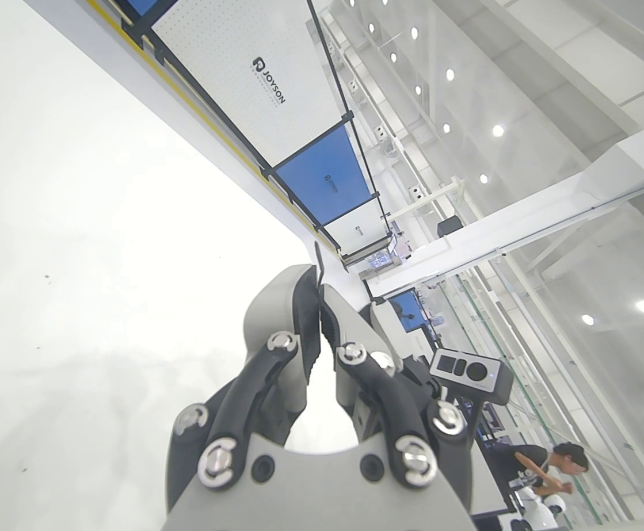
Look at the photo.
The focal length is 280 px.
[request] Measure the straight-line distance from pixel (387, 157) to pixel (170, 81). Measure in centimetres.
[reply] Roughly 428.8 centimetres.
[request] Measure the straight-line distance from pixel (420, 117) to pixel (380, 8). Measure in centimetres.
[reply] Roughly 197.6 centimetres.
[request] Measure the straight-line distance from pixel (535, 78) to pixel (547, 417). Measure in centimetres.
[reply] Roughly 497.6 centimetres.
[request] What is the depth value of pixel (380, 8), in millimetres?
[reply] Pixel (380, 8) sits about 4892 millimetres away.
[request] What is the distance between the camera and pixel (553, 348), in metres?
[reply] About 4.104 metres from the camera.
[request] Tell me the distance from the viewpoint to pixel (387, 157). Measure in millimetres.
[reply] I'd estimate 5221 millimetres.
